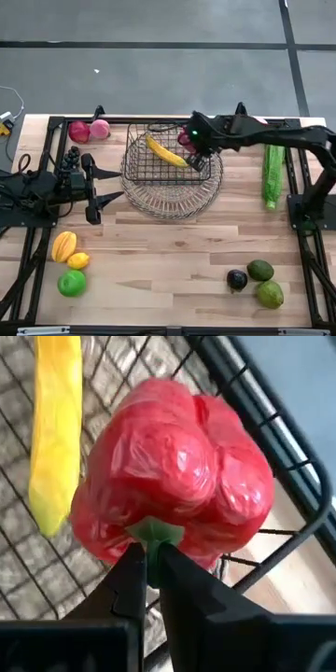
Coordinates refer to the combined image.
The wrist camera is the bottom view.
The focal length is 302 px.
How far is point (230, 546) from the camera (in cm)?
11.2
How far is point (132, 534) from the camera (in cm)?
10.5
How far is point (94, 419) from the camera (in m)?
0.26
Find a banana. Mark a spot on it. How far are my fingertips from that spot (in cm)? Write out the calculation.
Where the fingertips would meet: at (153, 555), depth ≈ 10.9 cm
Banana: at (54, 429), depth ≈ 21.1 cm
Ahead = object depth - fingertip depth = 21.1 - 10.9 = 10.2 cm
Right of the fingertips ≈ -6.0 cm
Down from the fingertips ≈ -7.1 cm
Total distance = √(ahead² + right² + down²) = √(10.2² + (-6.0)² + (-7.1)²) = 13.8 cm
